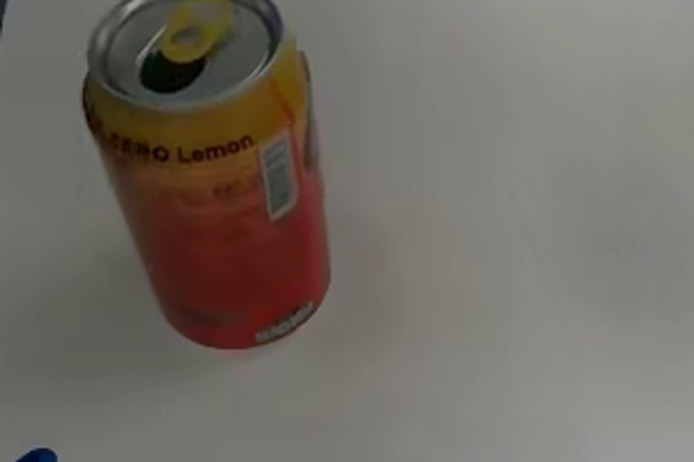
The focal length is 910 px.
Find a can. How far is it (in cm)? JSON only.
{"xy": [205, 122], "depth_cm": 24.5}
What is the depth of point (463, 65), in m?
0.429
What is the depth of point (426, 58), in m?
0.432
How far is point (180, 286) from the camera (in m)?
0.301
